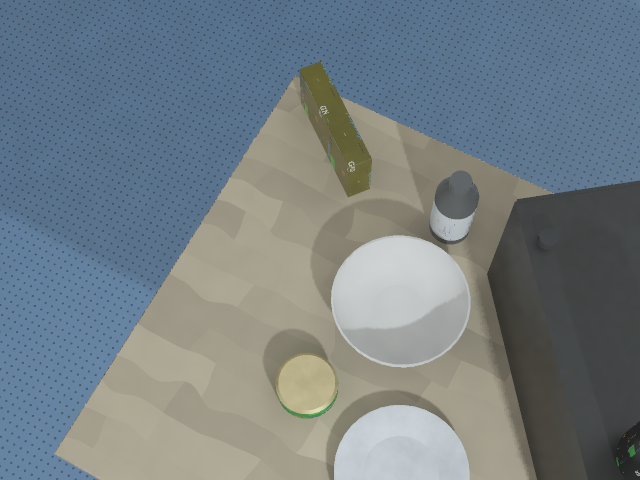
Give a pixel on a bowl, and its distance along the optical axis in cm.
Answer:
[400,301], 143.4 cm

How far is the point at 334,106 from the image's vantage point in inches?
57.25

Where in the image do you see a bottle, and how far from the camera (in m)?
(454, 208), 1.371 m

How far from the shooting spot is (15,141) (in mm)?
2392

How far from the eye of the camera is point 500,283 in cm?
137.5

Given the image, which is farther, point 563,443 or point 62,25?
point 62,25

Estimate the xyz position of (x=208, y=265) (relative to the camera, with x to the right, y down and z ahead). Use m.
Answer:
(-0.162, 0.037, 1.464)

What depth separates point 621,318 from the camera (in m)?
1.168

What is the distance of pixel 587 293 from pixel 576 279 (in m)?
0.021

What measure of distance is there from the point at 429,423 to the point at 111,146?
1.301 m

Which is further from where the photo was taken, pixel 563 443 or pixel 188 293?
pixel 188 293

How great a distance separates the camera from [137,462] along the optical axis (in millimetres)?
1353

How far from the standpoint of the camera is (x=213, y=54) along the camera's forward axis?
2481mm

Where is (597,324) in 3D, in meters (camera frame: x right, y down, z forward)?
(0.322, 0.098, 1.166)

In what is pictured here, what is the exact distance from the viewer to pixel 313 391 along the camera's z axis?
53.25 inches

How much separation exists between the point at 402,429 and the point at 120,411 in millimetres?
386

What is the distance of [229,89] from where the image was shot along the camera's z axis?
8.008ft

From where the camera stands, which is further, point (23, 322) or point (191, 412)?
point (23, 322)

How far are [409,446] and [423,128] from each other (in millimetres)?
1179
